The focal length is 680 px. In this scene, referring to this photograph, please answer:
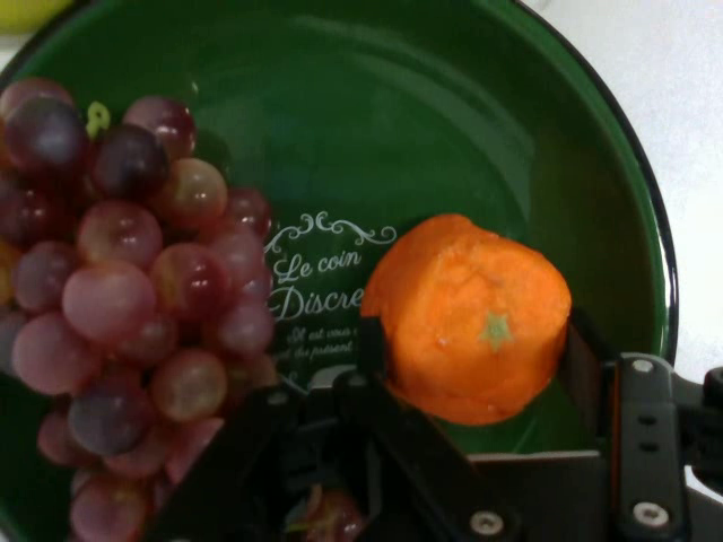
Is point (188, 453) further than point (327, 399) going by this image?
Yes

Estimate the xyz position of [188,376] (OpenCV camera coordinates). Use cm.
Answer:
(-4.6, 2.8, 18.2)

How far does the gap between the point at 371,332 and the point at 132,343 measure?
0.060 m

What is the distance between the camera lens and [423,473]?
4.12 inches

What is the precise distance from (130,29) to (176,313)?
0.289ft

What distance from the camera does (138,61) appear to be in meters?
0.209

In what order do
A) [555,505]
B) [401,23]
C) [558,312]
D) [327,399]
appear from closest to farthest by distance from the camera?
[555,505] → [327,399] → [558,312] → [401,23]

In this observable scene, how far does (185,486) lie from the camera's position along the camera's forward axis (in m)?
0.111

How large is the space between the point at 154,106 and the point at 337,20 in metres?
0.060

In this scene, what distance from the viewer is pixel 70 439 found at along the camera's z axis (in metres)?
0.191

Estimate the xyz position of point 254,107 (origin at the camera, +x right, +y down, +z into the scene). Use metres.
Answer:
(-0.034, -0.052, 0.218)

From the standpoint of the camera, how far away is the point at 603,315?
0.707 feet

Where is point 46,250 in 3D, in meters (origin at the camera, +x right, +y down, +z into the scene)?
(-0.081, -0.005, 0.176)

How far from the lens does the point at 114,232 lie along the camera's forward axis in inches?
6.69

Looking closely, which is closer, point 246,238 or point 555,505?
point 555,505

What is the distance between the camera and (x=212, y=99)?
0.712ft

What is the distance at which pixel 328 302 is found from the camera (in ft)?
0.743

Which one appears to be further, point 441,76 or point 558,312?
point 441,76

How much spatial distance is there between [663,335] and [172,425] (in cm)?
14.2

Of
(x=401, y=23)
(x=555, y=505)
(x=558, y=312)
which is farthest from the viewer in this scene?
(x=401, y=23)

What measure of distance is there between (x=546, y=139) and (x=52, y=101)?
14.1 centimetres

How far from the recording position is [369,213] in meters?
0.223

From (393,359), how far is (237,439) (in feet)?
0.227
